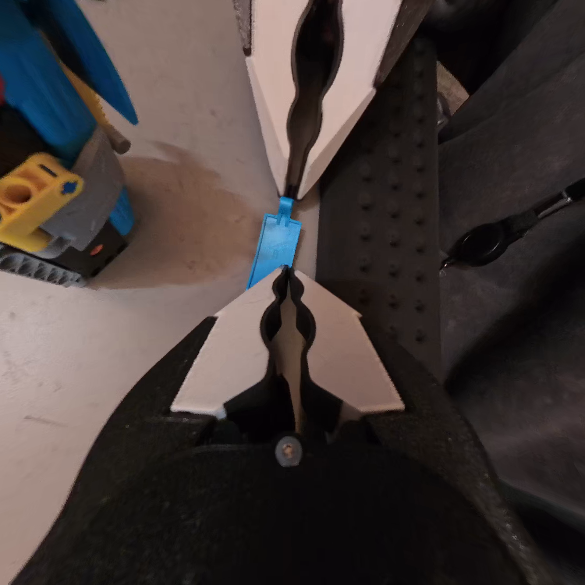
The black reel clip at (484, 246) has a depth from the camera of 6.9 inches.
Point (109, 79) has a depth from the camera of 2.4 inches.
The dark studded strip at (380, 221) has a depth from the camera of 6.7 inches.
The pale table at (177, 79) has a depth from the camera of 5.9 inches.
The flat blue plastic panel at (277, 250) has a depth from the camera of 6.2 inches.
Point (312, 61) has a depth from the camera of 7.3 inches.
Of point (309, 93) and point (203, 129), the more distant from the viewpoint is point (309, 93).
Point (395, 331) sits 6.5 inches from the camera.
